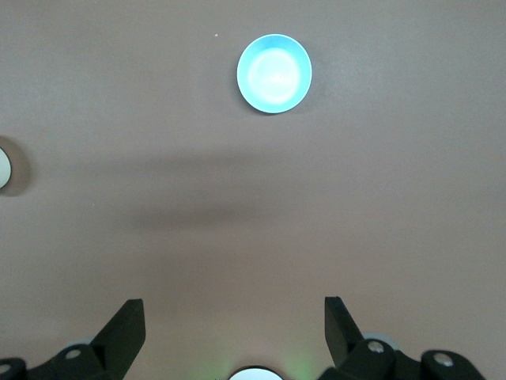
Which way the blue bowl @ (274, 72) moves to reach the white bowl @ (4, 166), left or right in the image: left.
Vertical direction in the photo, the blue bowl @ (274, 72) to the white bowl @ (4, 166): down.
